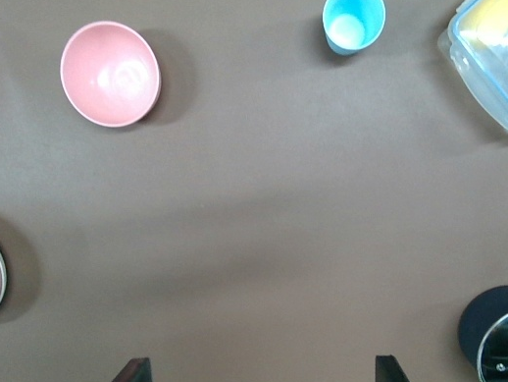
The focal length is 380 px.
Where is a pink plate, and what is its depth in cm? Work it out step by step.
Position in the image: (108, 70)
Edges: (76, 108), (143, 40)
Size in the image = √((143 − 76)² + (108 − 40)²) = 95 px
Real size ≈ 13.7 cm
Depth = focal length × real size ÷ size in the image = 380 × 13.7 ÷ 95 = 54.8 cm
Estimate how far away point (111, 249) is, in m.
0.624
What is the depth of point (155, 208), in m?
0.606
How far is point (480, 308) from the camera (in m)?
0.589
